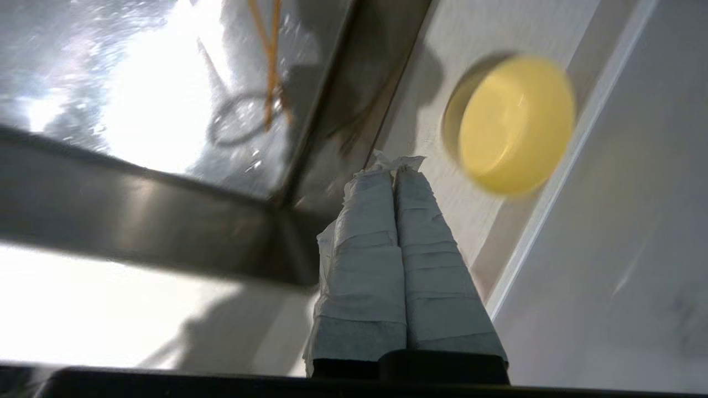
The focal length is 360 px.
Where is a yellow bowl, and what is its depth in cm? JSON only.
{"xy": [515, 125], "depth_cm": 34.7}
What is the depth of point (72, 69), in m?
0.407
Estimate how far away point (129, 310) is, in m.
0.296
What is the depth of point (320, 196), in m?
0.431
